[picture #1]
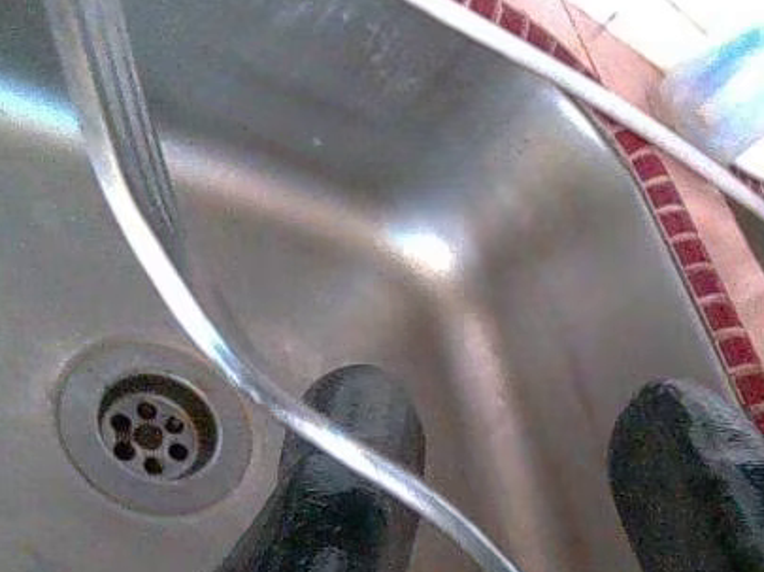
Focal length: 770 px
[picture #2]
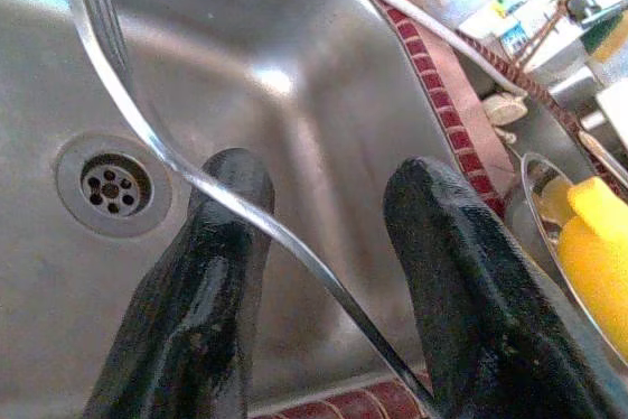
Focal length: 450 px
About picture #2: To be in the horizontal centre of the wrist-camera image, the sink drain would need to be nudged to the right.
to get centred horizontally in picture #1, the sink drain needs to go right.
